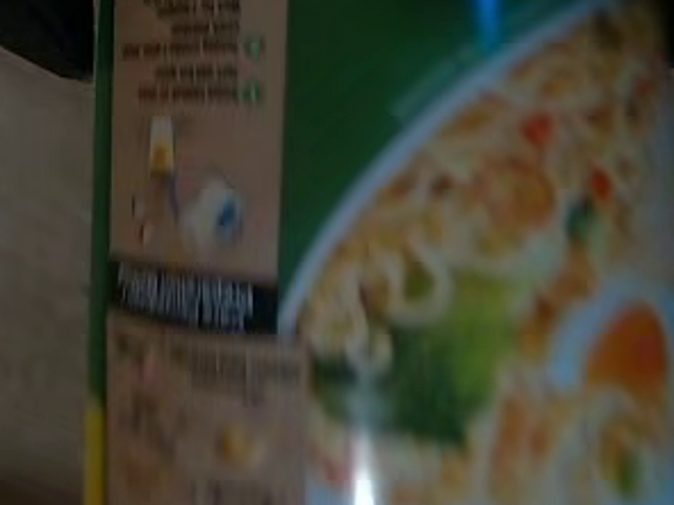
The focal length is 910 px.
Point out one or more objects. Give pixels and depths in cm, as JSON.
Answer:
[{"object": "cup", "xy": [411, 290], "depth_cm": 8.2}]

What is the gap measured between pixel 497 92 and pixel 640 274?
24mm

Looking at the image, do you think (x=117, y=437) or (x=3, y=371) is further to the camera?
(x=3, y=371)

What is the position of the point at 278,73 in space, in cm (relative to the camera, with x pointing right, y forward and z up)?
(-0.5, 8.3, 1.6)

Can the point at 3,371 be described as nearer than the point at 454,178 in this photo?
No

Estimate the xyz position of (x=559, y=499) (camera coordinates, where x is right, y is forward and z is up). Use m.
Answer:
(0.020, 0.086, -0.023)

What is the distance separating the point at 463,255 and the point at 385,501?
23mm

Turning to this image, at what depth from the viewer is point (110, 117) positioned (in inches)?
3.73

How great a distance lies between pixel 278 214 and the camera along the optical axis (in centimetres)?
8.3

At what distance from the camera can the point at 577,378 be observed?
8.6 centimetres

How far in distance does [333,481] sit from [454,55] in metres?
0.040

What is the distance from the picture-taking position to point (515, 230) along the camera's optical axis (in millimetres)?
84

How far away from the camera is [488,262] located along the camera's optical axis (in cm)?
8.3

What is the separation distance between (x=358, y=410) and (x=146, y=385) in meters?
0.023

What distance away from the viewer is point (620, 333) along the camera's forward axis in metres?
0.089

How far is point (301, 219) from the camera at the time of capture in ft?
0.271

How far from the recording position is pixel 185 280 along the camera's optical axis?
88 mm

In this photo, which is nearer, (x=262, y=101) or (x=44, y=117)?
(x=262, y=101)
